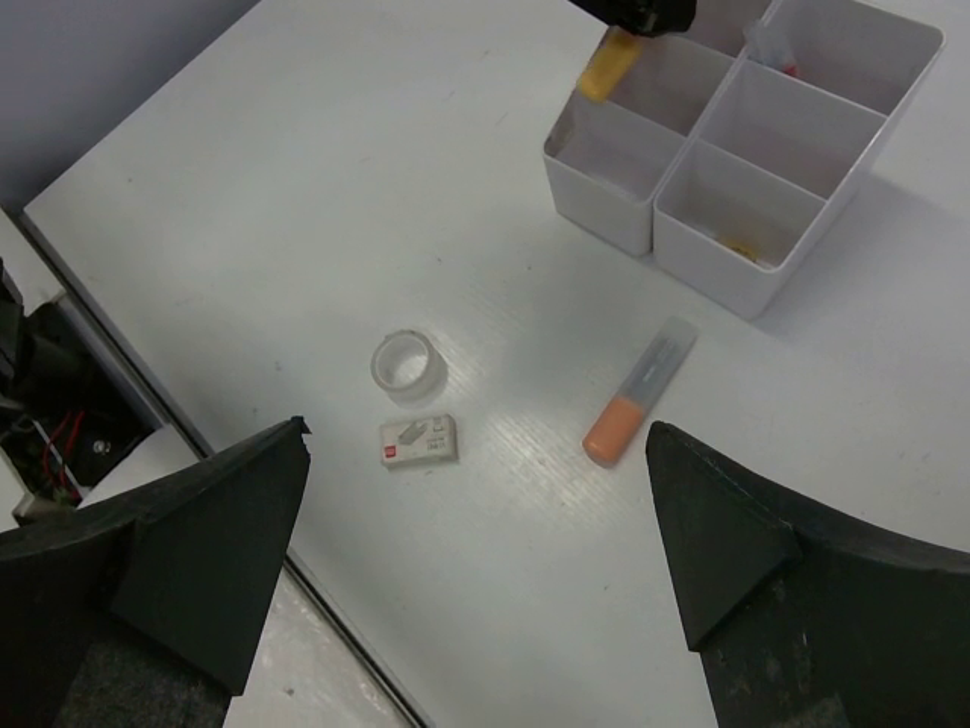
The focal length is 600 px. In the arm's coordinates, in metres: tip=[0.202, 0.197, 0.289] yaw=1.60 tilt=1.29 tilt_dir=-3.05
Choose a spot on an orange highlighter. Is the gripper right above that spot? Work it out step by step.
Orange highlighter: at (608, 439)
Spot straight below the gripper: (579, 553)
Error right in the picture ≈ 0.025 m
Error up in the picture ≈ 0.071 m
Picture right, in the arm's axes = (cos(yaw), sin(yaw)) = (cos(1.60), sin(1.60)) = (-0.029, 1.000)
Picture up, in the arm's axes = (-sin(yaw), cos(yaw)) = (-1.000, -0.029)
Move = error right * picture right + error up * picture up = 0.025 * (-0.029, 1.000) + 0.071 * (-1.000, -0.029) = (-0.072, 0.023) m
Goal = tip + move = (0.202, 0.197) + (-0.072, 0.023) = (0.130, 0.220) m
Distance to move = sqrt((-0.072)^2 + 0.023^2) = 0.076 m
Lined up (within 0.02 m)? 0.076 >= 0.02, so no
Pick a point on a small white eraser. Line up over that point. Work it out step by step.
Small white eraser: at (422, 440)
Spot straight below the gripper: (579, 553)
Error right in the picture ≈ -0.107 m
Error up in the picture ≈ 0.077 m
Picture right, in the arm's axes = (cos(yaw), sin(yaw)) = (cos(1.60), sin(1.60)) = (-0.029, 1.000)
Picture up, in the arm's axes = (-sin(yaw), cos(yaw)) = (-1.000, -0.029)
Move = error right * picture right + error up * picture up = -0.107 * (-0.029, 1.000) + 0.077 * (-1.000, -0.029) = (-0.074, -0.109) m
Goal = tip + move = (0.202, 0.197) + (-0.074, -0.109) = (0.128, 0.088) m
Distance to move = sqrt((-0.074)^2 + (-0.109)^2) = 0.132 m
Lined up before moving (within 0.02 m)? 0.132 >= 0.02, so no
